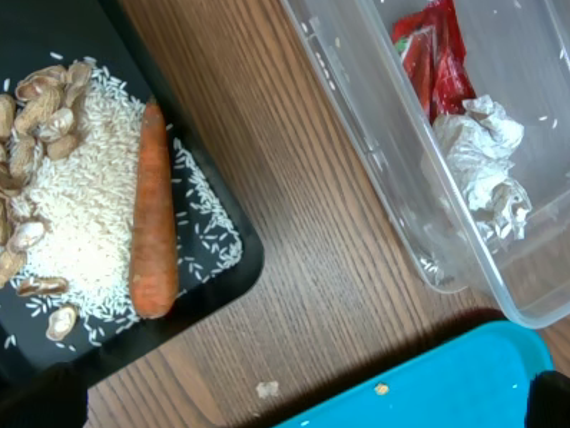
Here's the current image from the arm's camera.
TCP delta to the red wrapper at x=428, y=43 ... 2.9 in right; 1.8 in up; 9.4 in forward
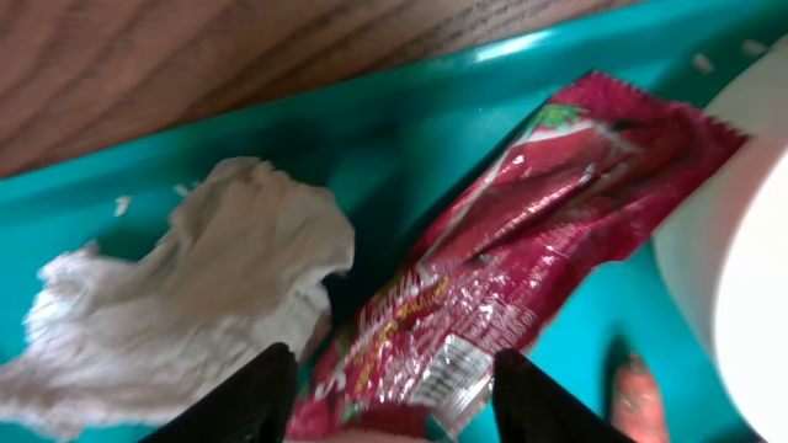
TCP delta to the red wrapper at x=617, y=149 ... 2.1 in right; 1.8 in up; 0.8 in forward
